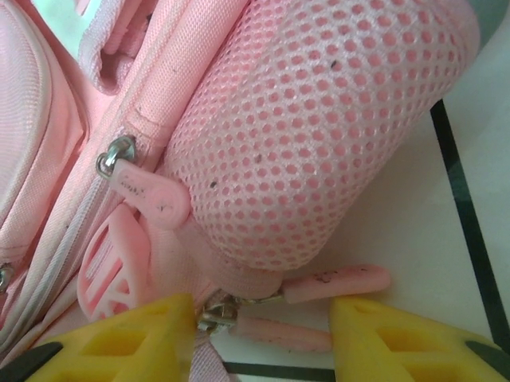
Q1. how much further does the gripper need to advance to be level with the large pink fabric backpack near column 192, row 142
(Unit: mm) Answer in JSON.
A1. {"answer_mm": 14}

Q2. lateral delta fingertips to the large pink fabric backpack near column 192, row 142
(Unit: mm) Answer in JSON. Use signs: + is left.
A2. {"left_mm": 19}

